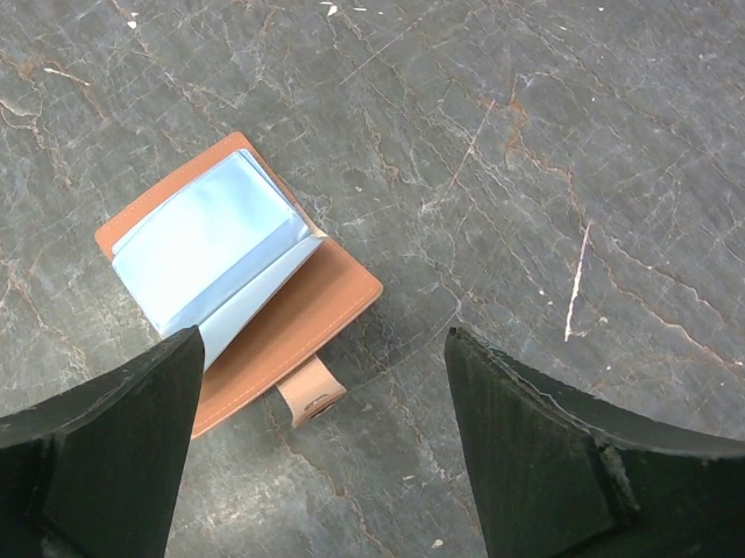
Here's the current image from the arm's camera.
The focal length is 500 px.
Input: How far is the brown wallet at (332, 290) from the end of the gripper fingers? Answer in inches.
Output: 2.8 in
